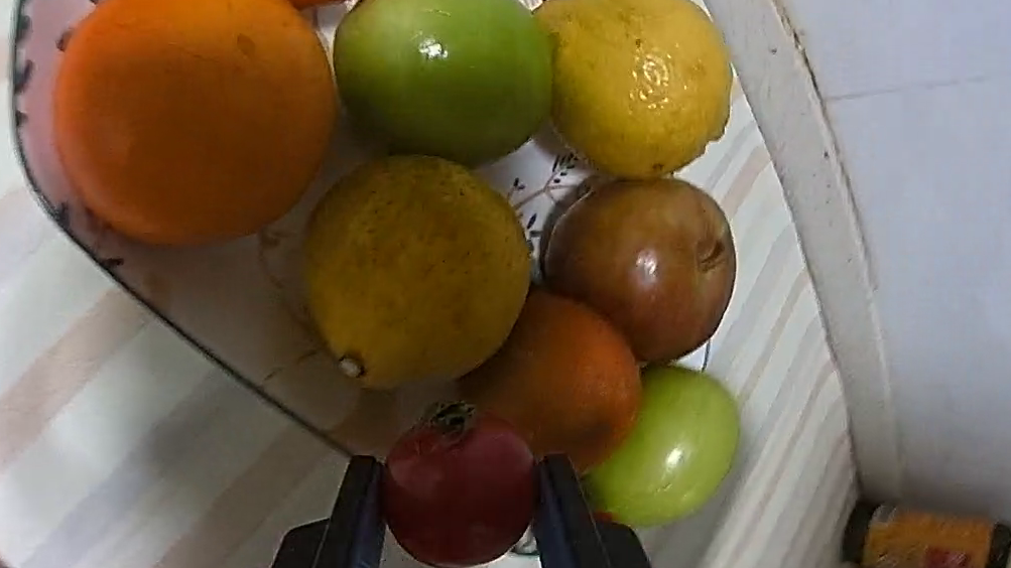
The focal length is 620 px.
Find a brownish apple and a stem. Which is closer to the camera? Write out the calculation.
Brownish apple: at (640, 272), depth ≈ 18.4 cm
Stem: at (456, 417), depth ≈ 11.5 cm
Compare the depths: 11.5 < 18.4
Closer: stem
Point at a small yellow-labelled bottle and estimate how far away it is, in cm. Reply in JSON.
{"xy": [925, 544], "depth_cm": 40.6}
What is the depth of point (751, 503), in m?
0.34
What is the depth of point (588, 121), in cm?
17.2
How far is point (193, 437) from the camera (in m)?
0.15
